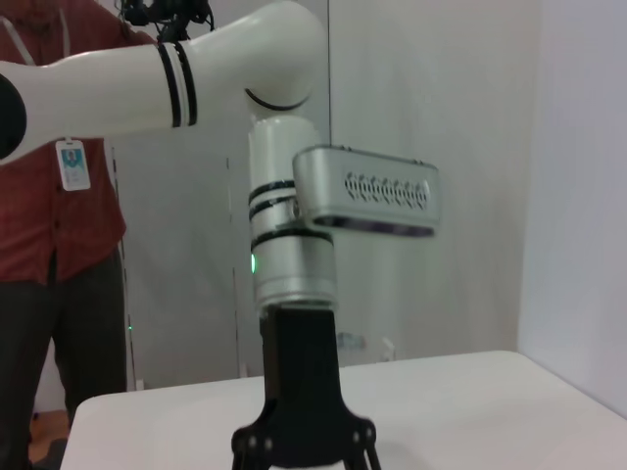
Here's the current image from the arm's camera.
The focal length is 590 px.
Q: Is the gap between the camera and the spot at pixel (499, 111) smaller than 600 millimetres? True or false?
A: false
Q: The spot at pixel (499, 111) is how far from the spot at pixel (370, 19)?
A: 699 millimetres
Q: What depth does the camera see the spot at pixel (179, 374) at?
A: 2073 millimetres
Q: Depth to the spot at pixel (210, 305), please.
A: 2041 millimetres
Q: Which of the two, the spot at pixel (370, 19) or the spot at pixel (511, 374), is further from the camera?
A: the spot at pixel (370, 19)
